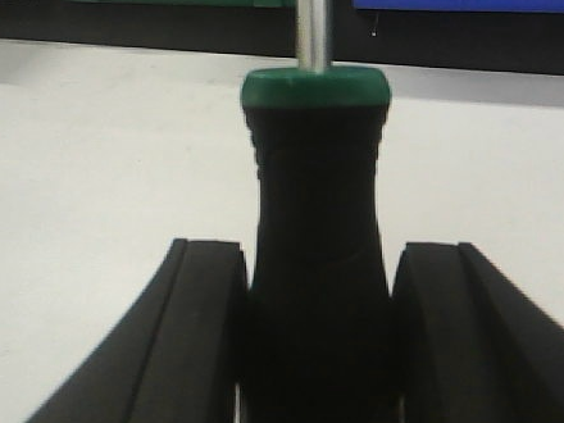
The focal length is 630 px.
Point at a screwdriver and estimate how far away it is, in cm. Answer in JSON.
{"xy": [319, 386], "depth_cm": 10.1}
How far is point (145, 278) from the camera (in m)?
0.519
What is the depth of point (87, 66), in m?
0.789
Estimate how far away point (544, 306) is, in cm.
46.8
